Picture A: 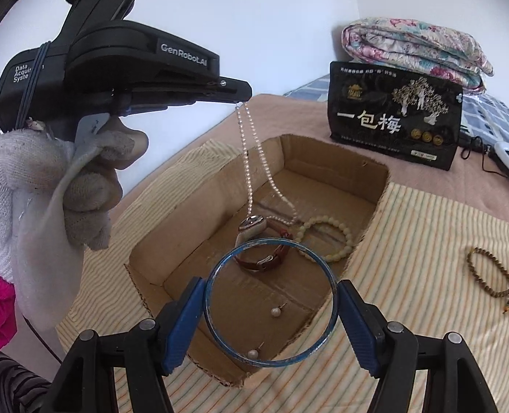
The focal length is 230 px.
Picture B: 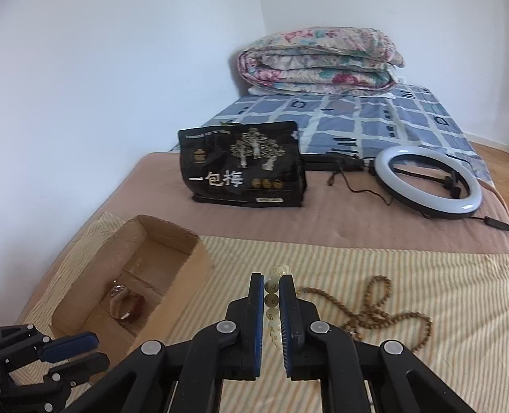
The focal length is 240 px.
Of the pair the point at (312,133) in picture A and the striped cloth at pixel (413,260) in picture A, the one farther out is the point at (312,133) in picture A.
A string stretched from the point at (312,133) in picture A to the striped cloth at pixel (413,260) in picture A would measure 308 millimeters.
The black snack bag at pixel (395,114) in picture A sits 292 millimeters from the camera.
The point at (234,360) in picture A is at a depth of 161 millimeters.
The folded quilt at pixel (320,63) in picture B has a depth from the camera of 890 millimeters.
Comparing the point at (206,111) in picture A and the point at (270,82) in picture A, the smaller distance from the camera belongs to the point at (206,111) in picture A.
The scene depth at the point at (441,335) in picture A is 125 millimeters.
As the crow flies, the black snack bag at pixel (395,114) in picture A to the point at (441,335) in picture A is 322 millimeters.
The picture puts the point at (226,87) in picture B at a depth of 1031 millimeters.
